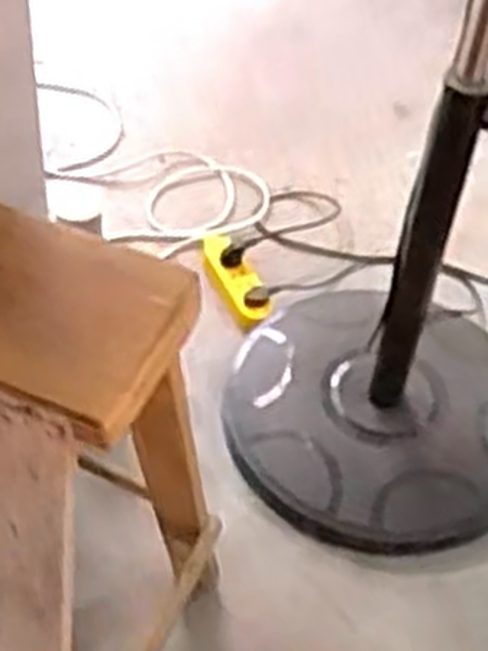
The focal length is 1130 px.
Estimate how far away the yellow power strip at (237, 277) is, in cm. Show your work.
Edges: (207, 236), (261, 322)
Physical size: about 15.4 cm
Size in the image = sqrt((261 - 207)^2 + (322 - 236)^2) = 102 px
Depth = focal length * physical size / size in the image = 1130 * 15.4 / 102 = 170.6 cm
